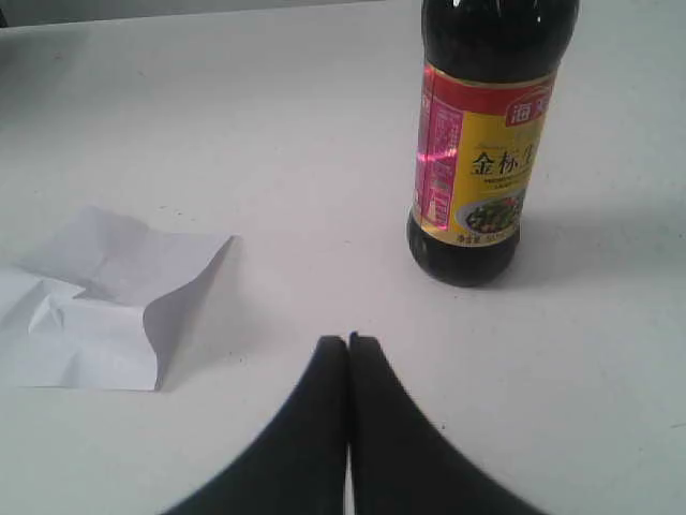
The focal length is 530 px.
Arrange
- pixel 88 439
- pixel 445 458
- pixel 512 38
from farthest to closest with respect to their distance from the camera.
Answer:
pixel 88 439
pixel 512 38
pixel 445 458

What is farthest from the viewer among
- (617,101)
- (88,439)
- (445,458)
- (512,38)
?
(617,101)

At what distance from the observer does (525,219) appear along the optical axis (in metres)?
0.362

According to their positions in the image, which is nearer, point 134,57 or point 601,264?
point 601,264

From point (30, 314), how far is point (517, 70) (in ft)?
0.913

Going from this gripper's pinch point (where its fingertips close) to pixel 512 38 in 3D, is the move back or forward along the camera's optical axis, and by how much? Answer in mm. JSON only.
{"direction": "forward", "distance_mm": 84}

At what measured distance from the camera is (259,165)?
417mm

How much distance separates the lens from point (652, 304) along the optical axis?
11.99 inches

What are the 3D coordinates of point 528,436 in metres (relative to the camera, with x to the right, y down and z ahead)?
(0.089, 0.095, 0.251)

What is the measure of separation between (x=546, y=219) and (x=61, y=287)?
0.998 ft

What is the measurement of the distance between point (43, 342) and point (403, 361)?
0.195 meters

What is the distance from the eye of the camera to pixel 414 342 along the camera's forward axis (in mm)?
290

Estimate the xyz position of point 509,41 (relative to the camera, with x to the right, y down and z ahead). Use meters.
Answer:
(0.065, -0.074, 0.205)

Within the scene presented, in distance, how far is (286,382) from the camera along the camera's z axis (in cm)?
27.6

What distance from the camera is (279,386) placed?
27.4 centimetres

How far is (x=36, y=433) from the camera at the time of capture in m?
0.260

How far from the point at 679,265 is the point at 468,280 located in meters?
0.134

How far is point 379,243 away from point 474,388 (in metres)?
0.116

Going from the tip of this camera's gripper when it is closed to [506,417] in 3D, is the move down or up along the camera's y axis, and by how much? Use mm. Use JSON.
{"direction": "down", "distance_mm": 57}

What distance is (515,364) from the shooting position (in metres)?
0.279

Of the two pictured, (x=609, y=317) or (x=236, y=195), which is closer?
(x=609, y=317)

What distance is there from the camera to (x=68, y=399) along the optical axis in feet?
0.895

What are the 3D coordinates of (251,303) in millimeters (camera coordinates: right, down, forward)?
(-53, 41, 314)

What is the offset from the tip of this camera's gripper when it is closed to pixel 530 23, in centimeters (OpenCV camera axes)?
(7.0, -11.2, 8.2)

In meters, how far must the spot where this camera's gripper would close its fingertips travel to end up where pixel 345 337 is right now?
0.176

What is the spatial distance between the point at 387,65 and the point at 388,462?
0.510 meters

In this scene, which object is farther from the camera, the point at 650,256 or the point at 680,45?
the point at 680,45
